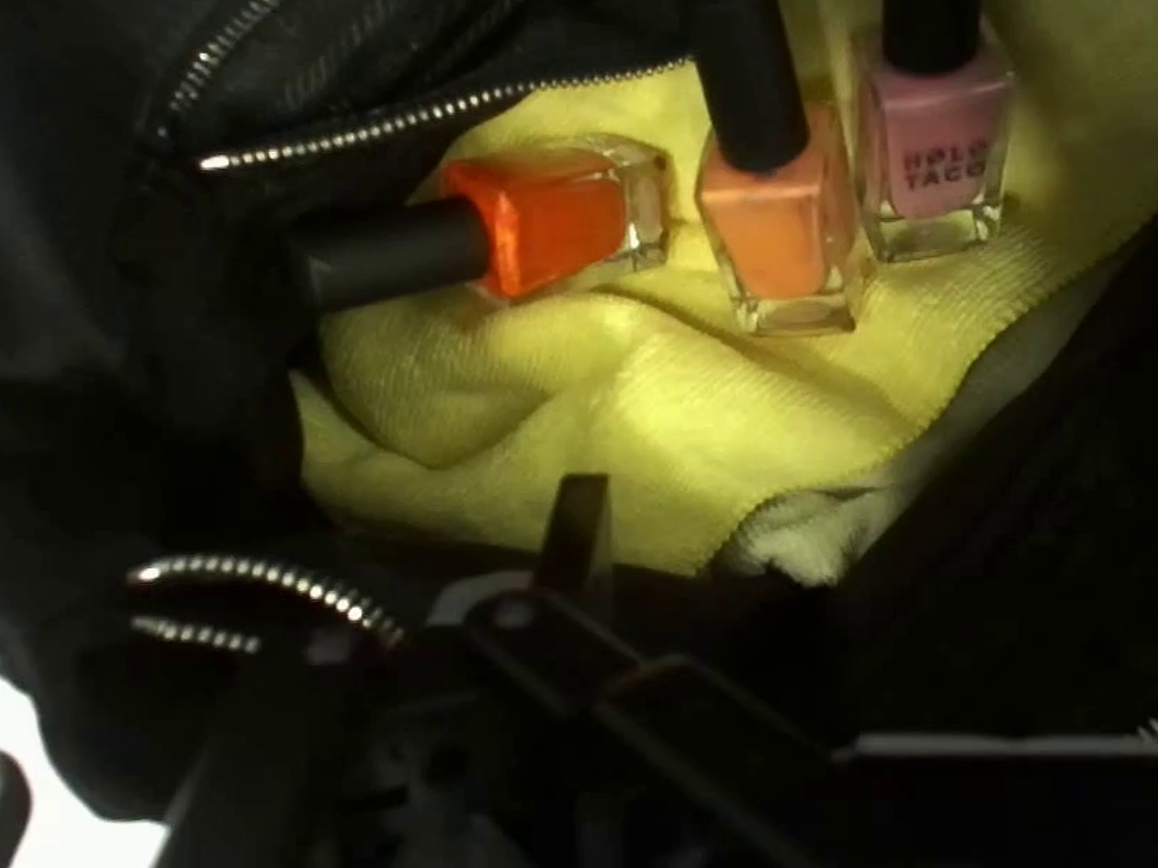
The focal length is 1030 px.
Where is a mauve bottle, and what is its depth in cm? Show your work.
Pixel: (932, 68)
Edges: (854, 61), (1004, 56)
Apparent span = √((1004 - 854)² + (61 - 56)²) = 150 px
Physical span ≈ 2.8 cm
Depth = focal length · physical span / apparent span = 1030 · 2.8 / 150 = 19.2 cm
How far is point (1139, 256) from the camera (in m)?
0.200
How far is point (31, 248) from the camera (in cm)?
14.5
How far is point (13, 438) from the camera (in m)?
0.148
